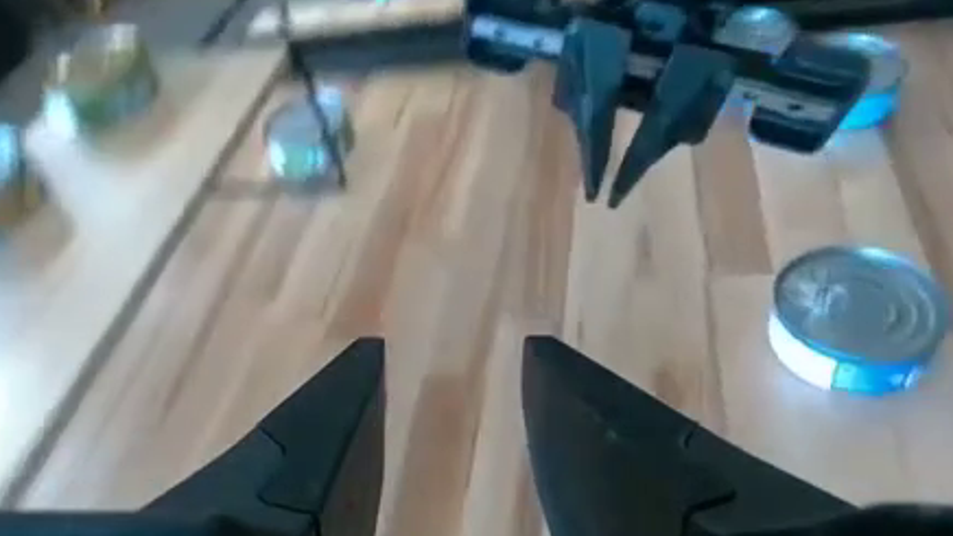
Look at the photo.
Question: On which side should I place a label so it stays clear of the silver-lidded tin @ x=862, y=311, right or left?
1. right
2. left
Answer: 2.

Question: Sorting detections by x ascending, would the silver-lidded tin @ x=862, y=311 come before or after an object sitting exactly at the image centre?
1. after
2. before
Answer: 1.

